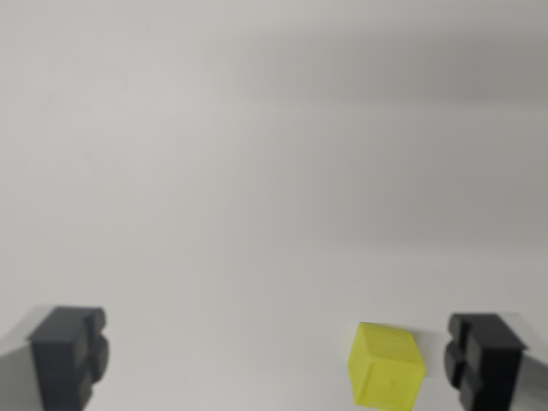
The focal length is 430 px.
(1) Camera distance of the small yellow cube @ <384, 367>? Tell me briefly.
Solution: Looks like 39.2 centimeters.
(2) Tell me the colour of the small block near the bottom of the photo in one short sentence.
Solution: The block is yellow.
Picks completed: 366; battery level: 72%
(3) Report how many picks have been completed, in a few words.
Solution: 366 picks completed
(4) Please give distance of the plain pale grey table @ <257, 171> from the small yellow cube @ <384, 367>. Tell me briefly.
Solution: 21.1 centimeters or so.
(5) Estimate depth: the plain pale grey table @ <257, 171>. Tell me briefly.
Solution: Around 39.5 centimeters.
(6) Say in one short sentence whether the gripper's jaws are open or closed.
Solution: The gripper's jaws are open.
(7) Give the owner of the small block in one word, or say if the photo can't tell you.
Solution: Unknown
